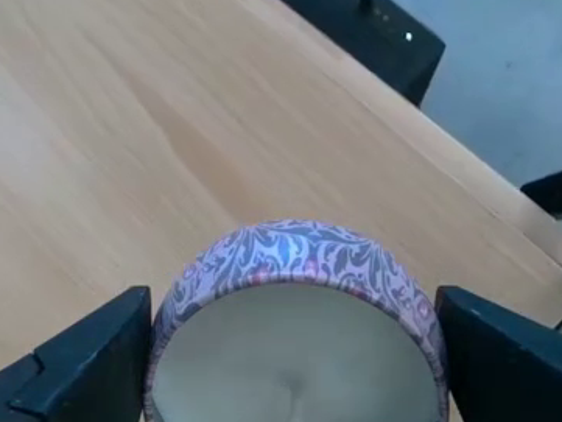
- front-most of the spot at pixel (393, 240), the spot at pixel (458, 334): the spot at pixel (458, 334)
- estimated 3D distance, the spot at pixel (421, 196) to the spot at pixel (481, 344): 0.099 m
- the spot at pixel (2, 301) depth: 0.188 m
